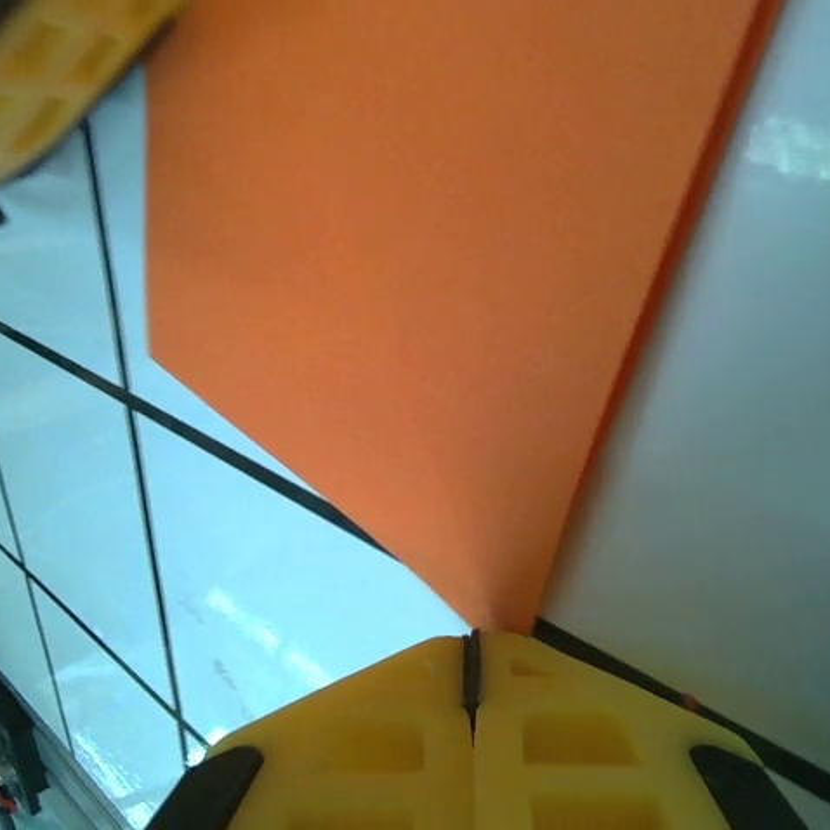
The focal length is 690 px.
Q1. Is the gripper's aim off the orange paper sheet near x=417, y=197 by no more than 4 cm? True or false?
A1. False.

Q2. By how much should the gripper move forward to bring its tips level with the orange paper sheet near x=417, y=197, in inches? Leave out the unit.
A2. 0.8

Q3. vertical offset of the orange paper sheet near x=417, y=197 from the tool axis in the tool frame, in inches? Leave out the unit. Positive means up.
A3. 2.3

